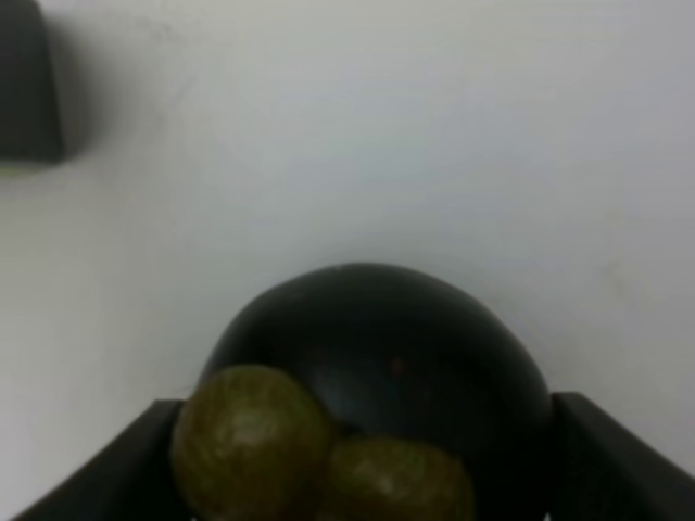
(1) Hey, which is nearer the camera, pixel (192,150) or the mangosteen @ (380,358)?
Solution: mangosteen @ (380,358)
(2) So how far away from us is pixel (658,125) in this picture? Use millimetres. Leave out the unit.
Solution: 152
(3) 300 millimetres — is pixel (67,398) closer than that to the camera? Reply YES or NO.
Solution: YES
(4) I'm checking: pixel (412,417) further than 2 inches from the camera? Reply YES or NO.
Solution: YES
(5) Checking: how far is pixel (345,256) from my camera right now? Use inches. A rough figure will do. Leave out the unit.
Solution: 6
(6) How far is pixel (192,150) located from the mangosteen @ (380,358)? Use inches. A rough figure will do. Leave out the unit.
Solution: 3
